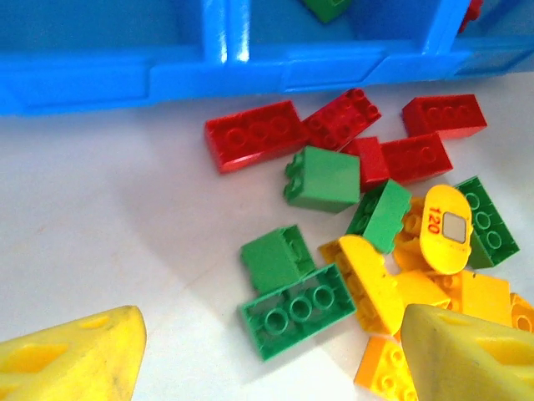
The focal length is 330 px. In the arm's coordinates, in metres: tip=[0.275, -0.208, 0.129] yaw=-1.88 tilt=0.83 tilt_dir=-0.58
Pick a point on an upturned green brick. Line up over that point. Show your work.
Upturned green brick: pixel (299, 312)
Spot straight below the gripper: (219, 320)
Offset right in the image ~ 0.045 m
Offset up in the image ~ 0.004 m
Image right, in the arm's axes = (cos(yaw), sin(yaw)) = (cos(-1.88), sin(-1.88)) = (-0.304, -0.953)
Image up, in the arm's axes = (-sin(yaw), cos(yaw)) = (0.953, -0.304)
Move = offset right * image right + offset up * image up = 0.045 * (-0.304, -0.953) + 0.004 * (0.953, -0.304) = (-0.010, -0.044) m
New position = tip + move = (0.275, -0.208) + (-0.010, -0.044) = (0.265, -0.252) m
Distance to move = sqrt((-0.010)**2 + (-0.044)**2) = 0.045 m
Already lined up (within 0.02 m)? 0.045 >= 0.02, so no
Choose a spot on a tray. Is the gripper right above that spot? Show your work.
Tray: pixel (168, 80)
Spot straight below the gripper: (219, 320)
Offset right in the image ~ -0.040 m
Offset up in the image ~ 0.127 m
Image right, in the arm's axes = (cos(yaw), sin(yaw)) = (cos(-1.88), sin(-1.88)) = (-0.304, -0.953)
Image up, in the arm's axes = (-sin(yaw), cos(yaw)) = (0.953, -0.304)
Move = offset right * image right + offset up * image up = -0.040 * (-0.304, -0.953) + 0.127 * (0.953, -0.304) = (0.133, 0.000) m
New position = tip + move = (0.275, -0.208) + (0.133, 0.000) = (0.408, -0.208) m
Distance to move = sqrt(0.133**2 + 0.000**2) = 0.133 m
Lined up (within 0.02 m)? 0.133 >= 0.02, so no
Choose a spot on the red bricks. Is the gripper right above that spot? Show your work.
Red bricks: pixel (254, 134)
Spot straight below the gripper: (219, 320)
Offset right in the image ~ 0.016 m
Offset up in the image ~ 0.115 m
Image right, in the arm's axes = (cos(yaw), sin(yaw)) = (cos(-1.88), sin(-1.88)) = (-0.304, -0.953)
Image up, in the arm's axes = (-sin(yaw), cos(yaw)) = (0.953, -0.304)
Move = offset right * image right + offset up * image up = 0.016 * (-0.304, -0.953) + 0.115 * (0.953, -0.304) = (0.105, -0.050) m
New position = tip + move = (0.275, -0.208) + (0.105, -0.050) = (0.380, -0.258) m
Distance to move = sqrt(0.105**2 + (-0.050)**2) = 0.116 m
Lined up (within 0.02 m)? 0.116 >= 0.02, so no
